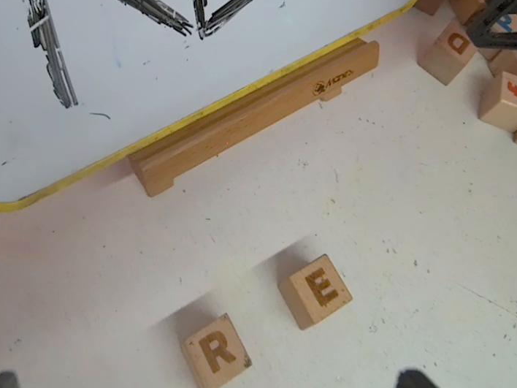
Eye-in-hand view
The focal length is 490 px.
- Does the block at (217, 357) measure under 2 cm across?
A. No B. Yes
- A
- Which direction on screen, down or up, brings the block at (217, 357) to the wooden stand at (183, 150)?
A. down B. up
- B
